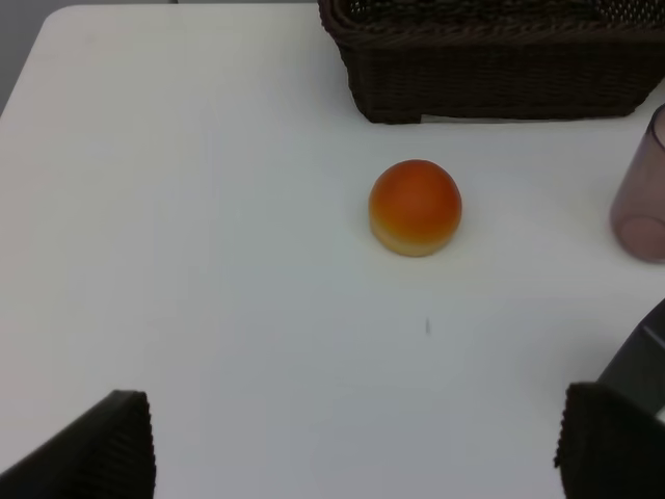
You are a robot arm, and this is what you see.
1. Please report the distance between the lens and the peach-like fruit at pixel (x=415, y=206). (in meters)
about 0.424 m
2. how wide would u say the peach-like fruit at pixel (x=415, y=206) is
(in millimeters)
about 64 mm
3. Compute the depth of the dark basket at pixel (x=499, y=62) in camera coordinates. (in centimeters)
about 46.3 cm
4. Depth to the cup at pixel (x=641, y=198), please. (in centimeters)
about 41.1 cm
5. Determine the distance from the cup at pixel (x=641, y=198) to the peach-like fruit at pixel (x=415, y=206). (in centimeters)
about 14.5 cm
